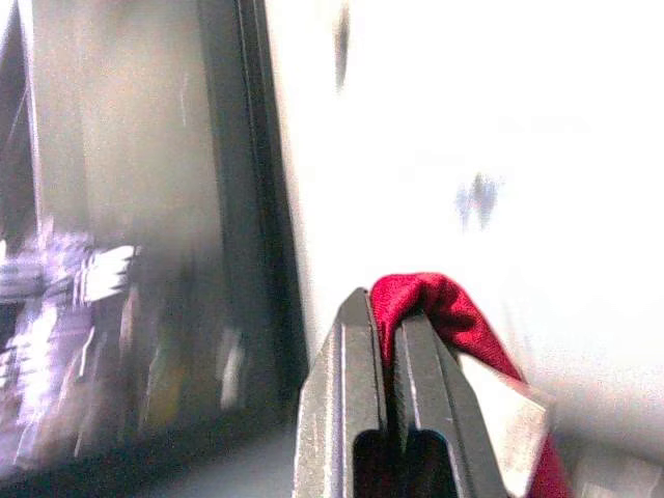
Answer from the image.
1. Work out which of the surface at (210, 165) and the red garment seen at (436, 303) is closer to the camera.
It looks like the red garment seen at (436, 303) is nearer.
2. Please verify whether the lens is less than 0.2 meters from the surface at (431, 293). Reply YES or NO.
YES
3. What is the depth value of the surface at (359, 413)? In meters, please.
Maybe 0.067 meters.
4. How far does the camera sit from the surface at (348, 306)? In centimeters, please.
Its depth is about 9.2 centimeters.
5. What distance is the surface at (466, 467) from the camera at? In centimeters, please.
6.2 centimeters.
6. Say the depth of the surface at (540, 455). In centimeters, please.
It's roughly 8.2 centimeters from the lens.
